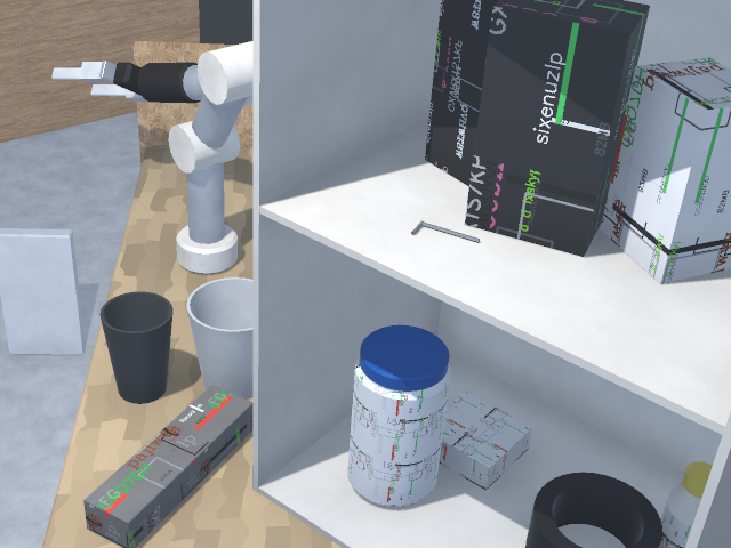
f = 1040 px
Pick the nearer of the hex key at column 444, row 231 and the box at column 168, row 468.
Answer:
the hex key
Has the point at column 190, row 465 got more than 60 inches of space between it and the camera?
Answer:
no
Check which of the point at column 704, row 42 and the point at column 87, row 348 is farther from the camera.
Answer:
the point at column 87, row 348
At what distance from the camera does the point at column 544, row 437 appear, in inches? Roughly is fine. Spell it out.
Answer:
forty inches
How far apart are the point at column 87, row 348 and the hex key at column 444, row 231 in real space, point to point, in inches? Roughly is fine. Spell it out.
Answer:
seventy-two inches
